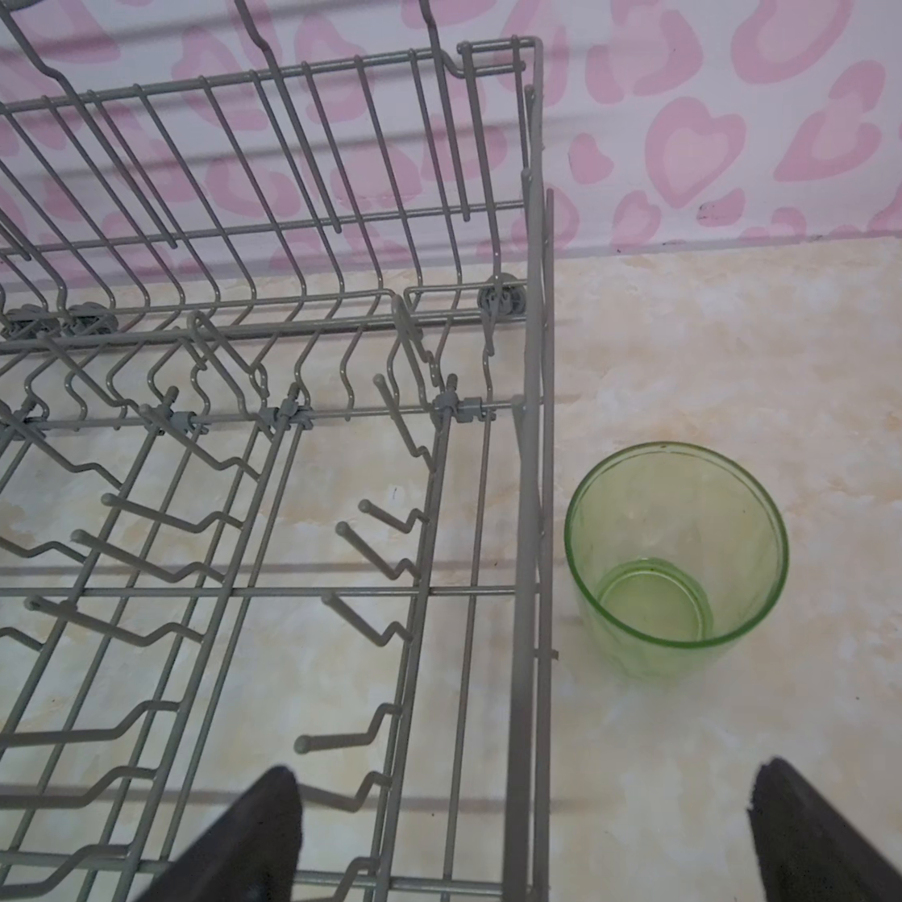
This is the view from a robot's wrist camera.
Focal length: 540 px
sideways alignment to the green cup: 84mm right
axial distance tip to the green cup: 160mm
